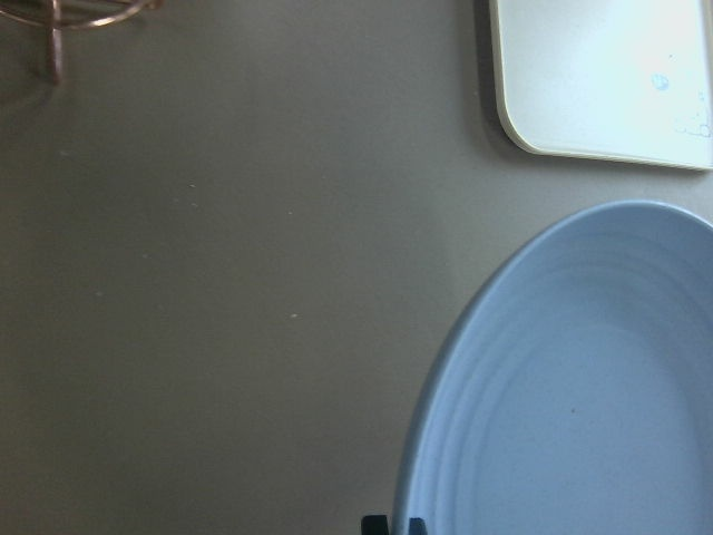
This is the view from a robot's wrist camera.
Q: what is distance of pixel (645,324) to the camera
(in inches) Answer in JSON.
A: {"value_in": 8.6}
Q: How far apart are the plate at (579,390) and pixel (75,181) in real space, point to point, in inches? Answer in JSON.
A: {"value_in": 9.3}
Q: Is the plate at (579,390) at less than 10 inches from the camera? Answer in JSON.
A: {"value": true}
